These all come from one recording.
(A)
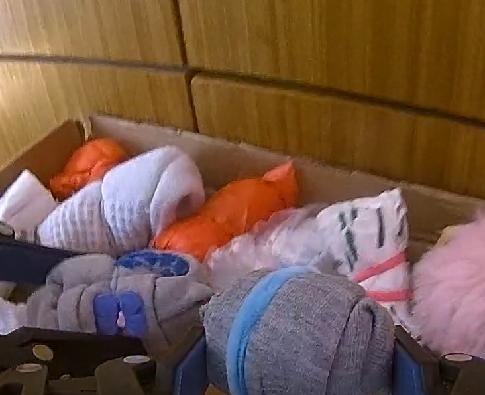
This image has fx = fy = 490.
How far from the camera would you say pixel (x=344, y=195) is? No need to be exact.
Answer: About 218 mm.
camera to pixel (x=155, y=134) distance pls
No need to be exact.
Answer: About 264 mm.
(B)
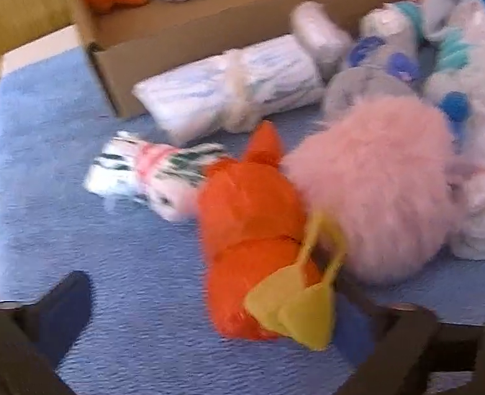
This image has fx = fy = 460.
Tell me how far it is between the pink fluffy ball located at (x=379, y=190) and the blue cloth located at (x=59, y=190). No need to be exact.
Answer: About 151 mm.
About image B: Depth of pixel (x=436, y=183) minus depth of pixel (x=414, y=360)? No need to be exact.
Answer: About 69 mm.
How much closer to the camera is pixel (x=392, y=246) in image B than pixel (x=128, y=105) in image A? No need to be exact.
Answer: 129 mm.
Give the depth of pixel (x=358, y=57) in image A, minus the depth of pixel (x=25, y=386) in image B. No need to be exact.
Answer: 119 mm.
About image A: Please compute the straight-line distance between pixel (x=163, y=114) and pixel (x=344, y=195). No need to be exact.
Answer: About 109 mm.
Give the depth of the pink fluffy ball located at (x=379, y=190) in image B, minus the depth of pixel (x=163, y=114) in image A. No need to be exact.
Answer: -120 mm.
